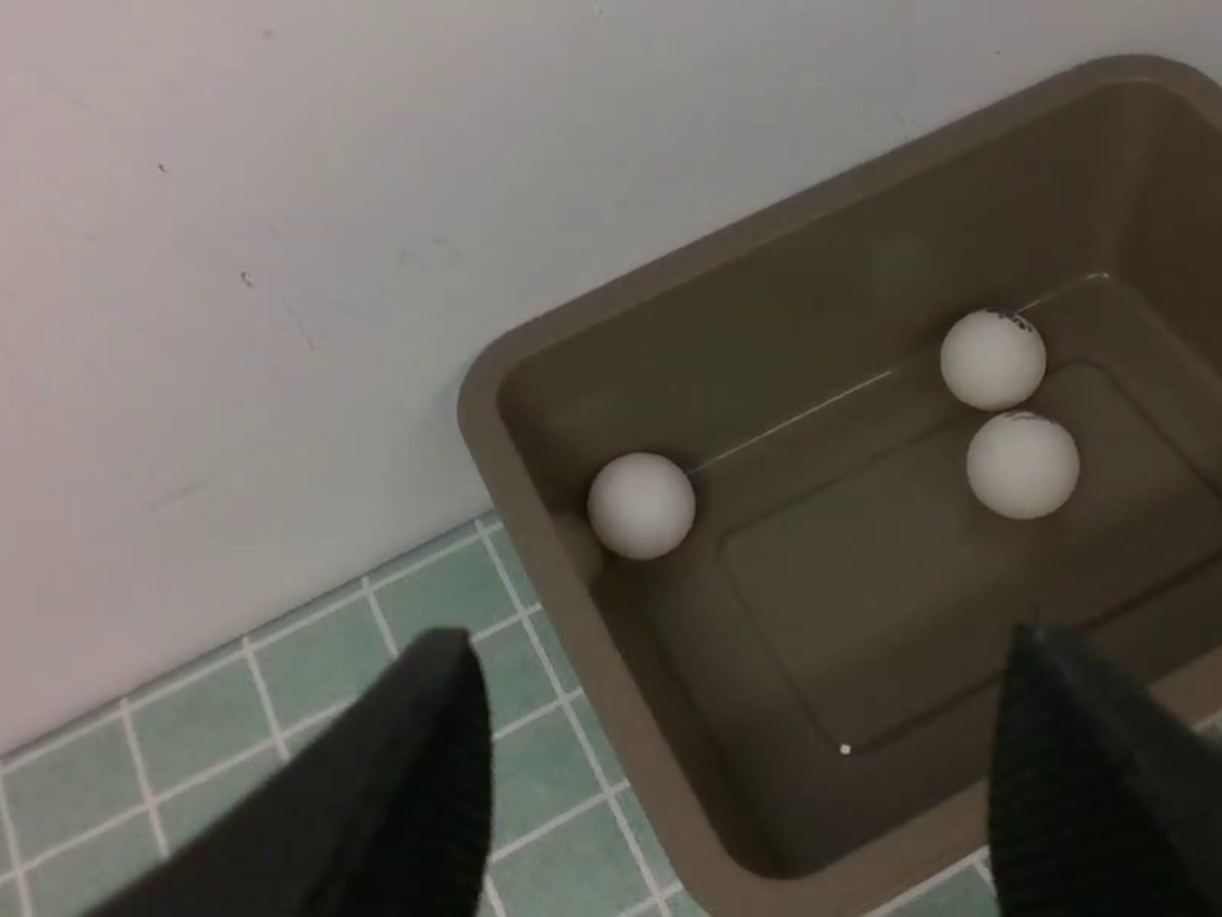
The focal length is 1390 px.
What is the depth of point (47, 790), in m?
0.502
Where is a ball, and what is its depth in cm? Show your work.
Position in the image: (988, 357)
Edge pixels: (940, 360), (1046, 360)
Size in the image = 1046 - 940 = 106 px
Actual size: about 4.0 cm
Distance = focal length * actual size / size in the image = 1390 * 4.0 / 106 = 52.5 cm
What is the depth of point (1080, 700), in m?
0.099
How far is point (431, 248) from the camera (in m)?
0.435
